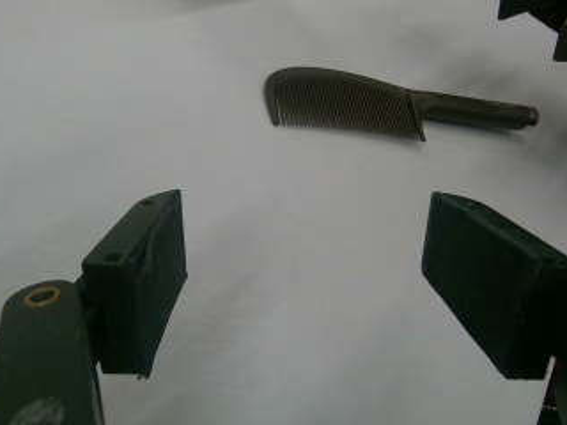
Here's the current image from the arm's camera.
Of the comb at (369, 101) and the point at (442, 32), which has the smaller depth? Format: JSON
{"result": "comb at (369, 101)"}
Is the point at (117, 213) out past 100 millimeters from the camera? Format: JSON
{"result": true}
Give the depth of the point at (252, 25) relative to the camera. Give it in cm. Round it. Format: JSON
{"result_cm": 27}
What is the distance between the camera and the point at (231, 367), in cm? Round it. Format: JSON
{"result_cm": 14}
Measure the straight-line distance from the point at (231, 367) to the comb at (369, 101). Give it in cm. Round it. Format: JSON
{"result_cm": 19}
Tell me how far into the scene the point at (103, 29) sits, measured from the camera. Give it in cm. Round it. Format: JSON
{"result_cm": 22}
